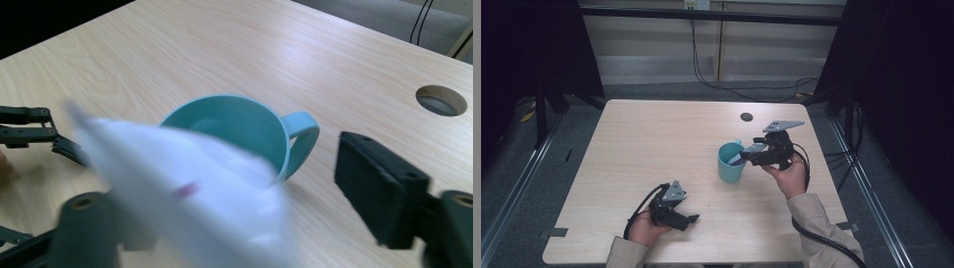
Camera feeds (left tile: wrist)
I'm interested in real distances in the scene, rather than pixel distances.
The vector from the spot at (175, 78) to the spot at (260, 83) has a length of 12.0 cm.
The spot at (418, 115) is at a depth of 26.7 cm.
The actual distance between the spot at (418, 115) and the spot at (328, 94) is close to 9.9 cm.
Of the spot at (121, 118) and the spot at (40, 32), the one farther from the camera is the spot at (40, 32).
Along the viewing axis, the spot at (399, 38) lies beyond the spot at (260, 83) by 96.3 cm.
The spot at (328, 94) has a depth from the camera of 29.9 cm.
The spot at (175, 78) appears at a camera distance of 34.3 cm.
